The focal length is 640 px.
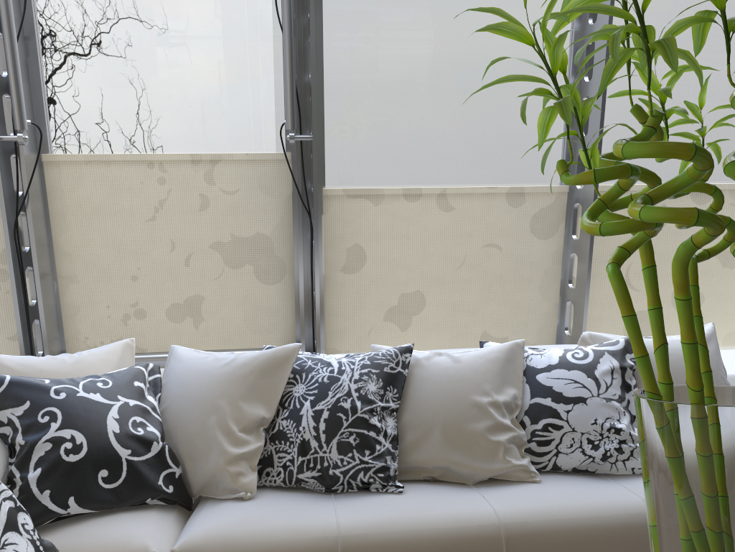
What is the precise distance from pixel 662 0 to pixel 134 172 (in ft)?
10.1

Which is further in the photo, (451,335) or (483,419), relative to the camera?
(451,335)

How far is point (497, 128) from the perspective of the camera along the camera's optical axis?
3652 millimetres

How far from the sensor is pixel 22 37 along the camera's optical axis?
320cm

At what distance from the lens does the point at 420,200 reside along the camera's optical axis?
3630 mm

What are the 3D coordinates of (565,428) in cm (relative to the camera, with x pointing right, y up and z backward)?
(68, -52, -217)

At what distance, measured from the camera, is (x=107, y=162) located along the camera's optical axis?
133 inches

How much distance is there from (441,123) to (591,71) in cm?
90

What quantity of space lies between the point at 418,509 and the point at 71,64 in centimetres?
285

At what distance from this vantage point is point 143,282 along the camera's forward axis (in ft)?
11.7

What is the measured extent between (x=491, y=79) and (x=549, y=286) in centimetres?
127

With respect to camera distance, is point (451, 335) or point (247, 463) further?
point (451, 335)

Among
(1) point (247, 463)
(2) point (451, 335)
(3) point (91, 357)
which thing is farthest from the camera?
(2) point (451, 335)

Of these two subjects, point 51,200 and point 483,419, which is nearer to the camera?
point 483,419

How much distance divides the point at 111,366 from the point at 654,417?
6.67 ft

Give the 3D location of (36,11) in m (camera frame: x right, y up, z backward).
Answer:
(-1.68, 1.34, -3.23)

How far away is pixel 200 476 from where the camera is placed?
204cm

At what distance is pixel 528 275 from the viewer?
382 centimetres

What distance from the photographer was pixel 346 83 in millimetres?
3494

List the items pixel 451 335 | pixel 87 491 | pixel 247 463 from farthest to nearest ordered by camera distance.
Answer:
pixel 451 335
pixel 247 463
pixel 87 491

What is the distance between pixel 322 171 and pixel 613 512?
2.35m

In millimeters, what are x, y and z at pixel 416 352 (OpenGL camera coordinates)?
(187, -290, -2416)

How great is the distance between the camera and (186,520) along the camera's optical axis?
6.67 ft
